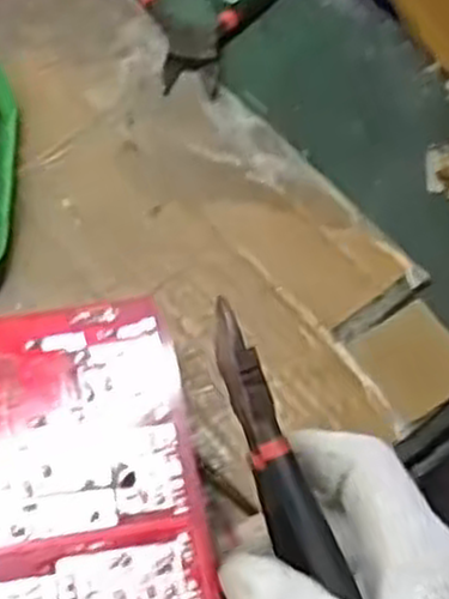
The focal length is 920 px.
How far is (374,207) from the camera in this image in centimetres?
45.3

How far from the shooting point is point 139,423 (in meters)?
0.336

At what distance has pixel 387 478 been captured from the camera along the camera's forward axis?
0.311m

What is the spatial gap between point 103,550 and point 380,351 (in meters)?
0.160

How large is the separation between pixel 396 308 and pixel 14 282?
171 mm

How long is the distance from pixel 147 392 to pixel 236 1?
0.245 metres

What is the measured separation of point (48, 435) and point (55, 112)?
0.193m

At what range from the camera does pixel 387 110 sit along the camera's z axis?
1.585 feet

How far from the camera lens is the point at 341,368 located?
403 millimetres

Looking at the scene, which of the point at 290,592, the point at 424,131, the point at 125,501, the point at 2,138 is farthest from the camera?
the point at 424,131

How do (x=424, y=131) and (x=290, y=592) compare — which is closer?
(x=290, y=592)

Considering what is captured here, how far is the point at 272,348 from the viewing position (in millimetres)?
406

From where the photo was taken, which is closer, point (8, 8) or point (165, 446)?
point (165, 446)

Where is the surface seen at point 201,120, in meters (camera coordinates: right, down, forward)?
(-0.012, -0.085, 0.467)

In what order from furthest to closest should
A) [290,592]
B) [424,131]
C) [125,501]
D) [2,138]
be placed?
1. [424,131]
2. [2,138]
3. [125,501]
4. [290,592]

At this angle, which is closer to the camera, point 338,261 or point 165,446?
point 165,446

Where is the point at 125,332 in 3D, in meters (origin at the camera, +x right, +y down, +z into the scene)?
(-0.038, 0.013, 0.355)

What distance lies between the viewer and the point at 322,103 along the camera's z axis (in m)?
0.480

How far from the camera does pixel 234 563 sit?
29.7 cm

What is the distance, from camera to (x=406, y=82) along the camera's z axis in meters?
0.494

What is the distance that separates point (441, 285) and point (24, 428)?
0.676 feet

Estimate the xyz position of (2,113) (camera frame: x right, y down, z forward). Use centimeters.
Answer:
(-10.4, -8.6, 44.1)

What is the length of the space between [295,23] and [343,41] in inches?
1.03
